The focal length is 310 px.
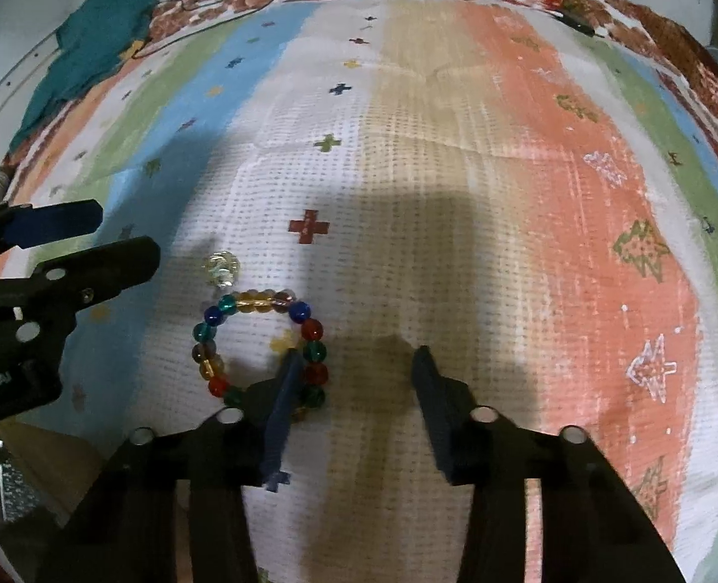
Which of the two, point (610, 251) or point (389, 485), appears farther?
point (610, 251)

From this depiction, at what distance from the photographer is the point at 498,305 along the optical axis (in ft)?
0.411

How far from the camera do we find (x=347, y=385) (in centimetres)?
11.9

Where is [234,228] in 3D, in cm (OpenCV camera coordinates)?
(-6.7, -3.4, 15.5)

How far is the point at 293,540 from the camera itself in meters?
0.095

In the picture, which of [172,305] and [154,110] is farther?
[154,110]

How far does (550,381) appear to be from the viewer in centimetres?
11.1

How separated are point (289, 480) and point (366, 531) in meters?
0.037

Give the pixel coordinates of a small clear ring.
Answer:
(221, 268)

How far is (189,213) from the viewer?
0.165 meters

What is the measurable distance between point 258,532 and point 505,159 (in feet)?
0.744

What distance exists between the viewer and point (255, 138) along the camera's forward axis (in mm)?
183

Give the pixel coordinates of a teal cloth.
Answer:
[96,39]

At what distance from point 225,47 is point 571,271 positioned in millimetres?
444

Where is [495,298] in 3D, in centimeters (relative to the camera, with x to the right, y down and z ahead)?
(5.9, 0.3, 12.6)

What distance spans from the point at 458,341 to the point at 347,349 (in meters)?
0.045

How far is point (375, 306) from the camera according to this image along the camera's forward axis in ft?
0.429

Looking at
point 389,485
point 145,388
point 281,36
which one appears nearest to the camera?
point 389,485

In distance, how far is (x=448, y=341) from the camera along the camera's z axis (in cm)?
12.2

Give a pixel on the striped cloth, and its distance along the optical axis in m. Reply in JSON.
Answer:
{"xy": [465, 155], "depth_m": 0.157}
